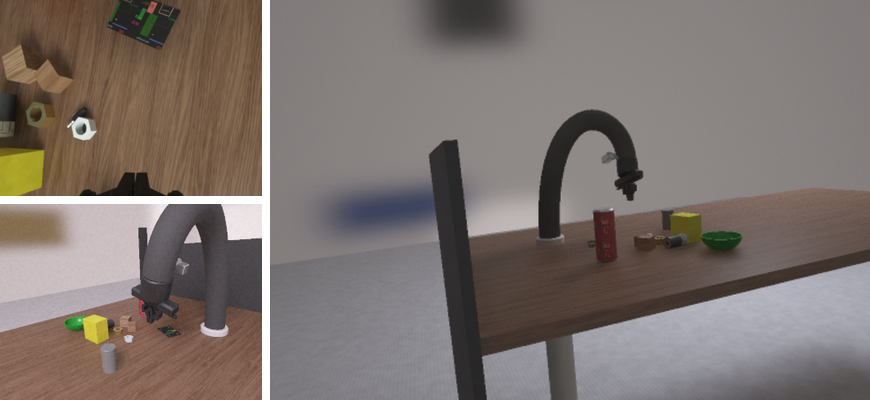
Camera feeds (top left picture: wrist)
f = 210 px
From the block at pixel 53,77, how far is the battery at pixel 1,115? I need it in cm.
Approximately 10.1 cm.
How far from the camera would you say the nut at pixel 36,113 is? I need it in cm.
About 31.0 cm from the camera.
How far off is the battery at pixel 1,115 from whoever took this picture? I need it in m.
Its depth is about 0.308 m.
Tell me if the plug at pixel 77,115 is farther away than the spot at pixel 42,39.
no
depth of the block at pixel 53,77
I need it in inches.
Depth: 10.9 in.
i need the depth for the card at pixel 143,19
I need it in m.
It's about 0.265 m away.
